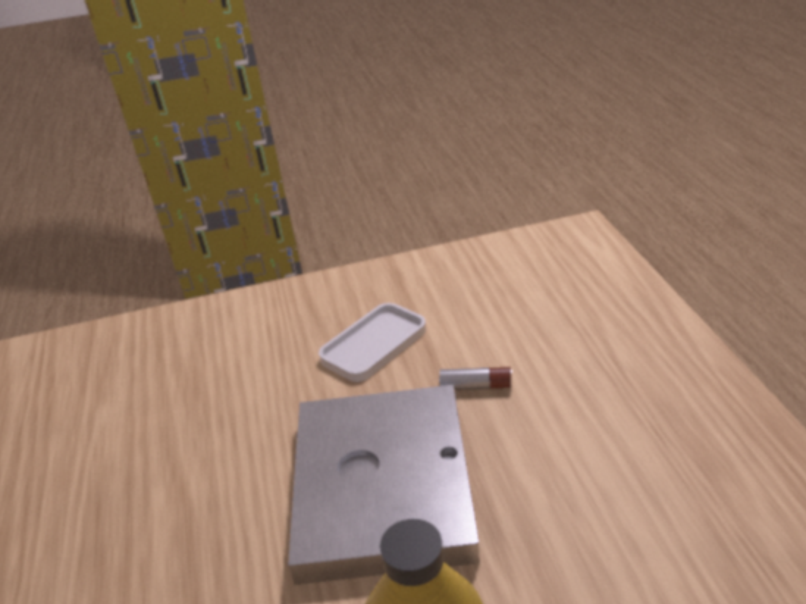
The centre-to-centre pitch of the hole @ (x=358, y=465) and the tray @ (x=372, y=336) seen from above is 20 centimetres.
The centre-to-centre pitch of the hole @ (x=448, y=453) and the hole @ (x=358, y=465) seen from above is 8 centimetres.
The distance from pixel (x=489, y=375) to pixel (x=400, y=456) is 14 centimetres.
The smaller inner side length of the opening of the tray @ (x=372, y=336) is 6 centimetres.
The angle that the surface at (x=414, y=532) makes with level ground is 0 deg.
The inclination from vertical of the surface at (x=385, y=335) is 90 deg.
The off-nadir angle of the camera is 55 deg.
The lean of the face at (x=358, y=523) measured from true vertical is 90 deg.
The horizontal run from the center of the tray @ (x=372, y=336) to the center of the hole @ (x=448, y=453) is 21 centimetres.
